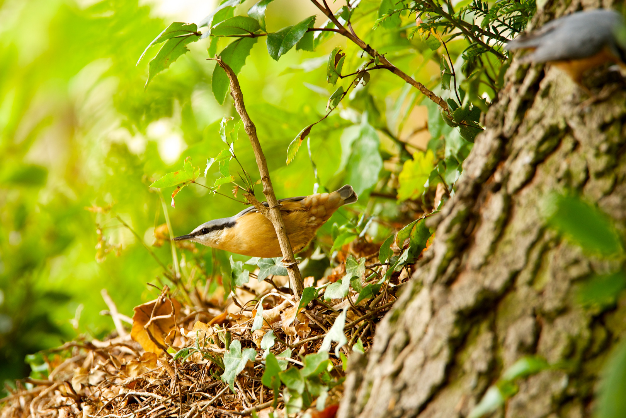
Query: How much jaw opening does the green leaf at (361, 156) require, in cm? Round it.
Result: 3 cm
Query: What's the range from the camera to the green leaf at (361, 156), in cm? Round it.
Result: 47 cm
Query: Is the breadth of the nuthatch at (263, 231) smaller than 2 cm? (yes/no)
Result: no
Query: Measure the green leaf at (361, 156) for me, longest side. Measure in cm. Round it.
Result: 6 cm
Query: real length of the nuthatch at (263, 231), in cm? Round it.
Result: 15 cm
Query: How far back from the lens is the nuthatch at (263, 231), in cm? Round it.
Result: 43 cm
